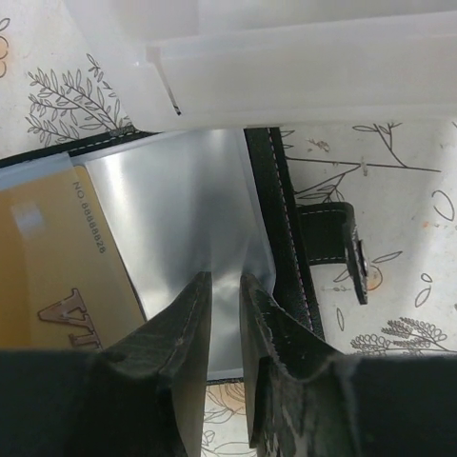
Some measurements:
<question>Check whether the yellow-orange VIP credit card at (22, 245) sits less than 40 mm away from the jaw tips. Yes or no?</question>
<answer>no</answer>
